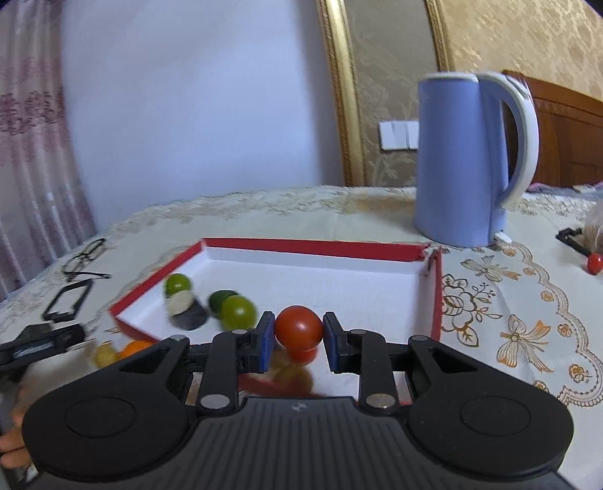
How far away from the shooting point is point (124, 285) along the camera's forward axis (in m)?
0.383

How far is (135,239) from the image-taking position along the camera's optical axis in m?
0.569

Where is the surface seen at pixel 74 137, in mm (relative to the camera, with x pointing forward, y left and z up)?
(973, 1090, 559)

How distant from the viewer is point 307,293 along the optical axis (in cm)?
30.0

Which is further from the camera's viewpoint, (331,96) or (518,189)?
(331,96)

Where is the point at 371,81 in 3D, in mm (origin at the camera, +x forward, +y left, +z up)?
(738, -228, 525)

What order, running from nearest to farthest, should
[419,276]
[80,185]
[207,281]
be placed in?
[419,276] < [207,281] < [80,185]

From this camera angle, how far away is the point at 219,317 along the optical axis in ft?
0.899

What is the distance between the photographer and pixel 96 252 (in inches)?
21.24

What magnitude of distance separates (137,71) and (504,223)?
50.46 inches

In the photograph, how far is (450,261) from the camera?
315 mm

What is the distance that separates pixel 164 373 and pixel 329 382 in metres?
0.159

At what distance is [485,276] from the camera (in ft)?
0.889

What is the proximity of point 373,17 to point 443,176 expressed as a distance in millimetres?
715

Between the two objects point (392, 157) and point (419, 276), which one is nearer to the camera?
point (419, 276)

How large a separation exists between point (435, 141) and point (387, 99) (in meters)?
0.556

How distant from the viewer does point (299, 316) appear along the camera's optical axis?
127mm
